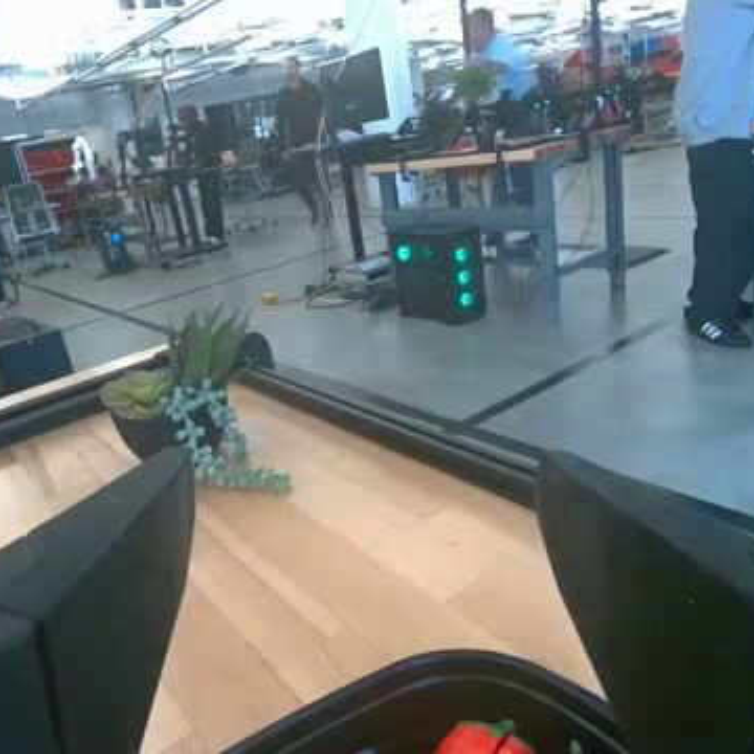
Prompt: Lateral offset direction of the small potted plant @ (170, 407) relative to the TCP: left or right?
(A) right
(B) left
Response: (B) left

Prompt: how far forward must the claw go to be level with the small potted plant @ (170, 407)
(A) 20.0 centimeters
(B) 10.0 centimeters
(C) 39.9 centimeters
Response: (C) 39.9 centimeters

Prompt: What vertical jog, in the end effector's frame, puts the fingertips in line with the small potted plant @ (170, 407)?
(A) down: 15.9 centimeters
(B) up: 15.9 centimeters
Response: (A) down: 15.9 centimeters

